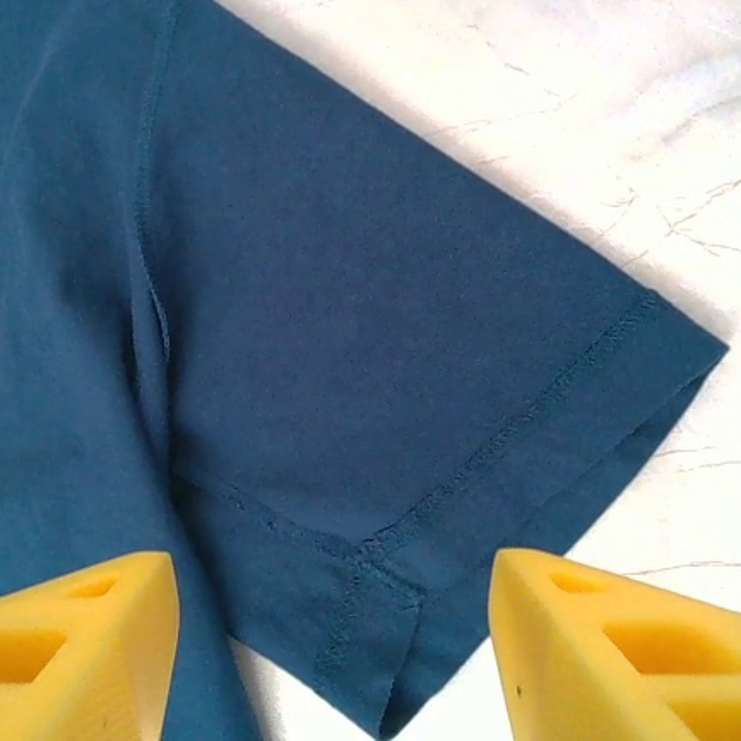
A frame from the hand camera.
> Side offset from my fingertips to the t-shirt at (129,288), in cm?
I'd say 6.9 centimeters to the left.
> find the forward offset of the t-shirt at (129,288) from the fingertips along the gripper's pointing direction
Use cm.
Roughly 14.8 centimeters.
